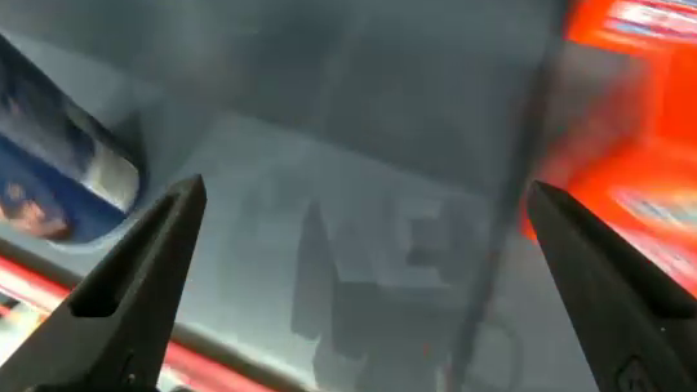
distance from camera to pixel (429, 62)? 0.283m
pixel (445, 101) vs pixel (150, 225), which is further away pixel (445, 101)
So how far away from us is pixel (429, 128) in this picture? 0.261m
Depth to pixel (587, 261), please. 0.096m
Pixel (276, 206) — depth? 0.241m
What depth does the camera see pixel (61, 338) at? 0.071m
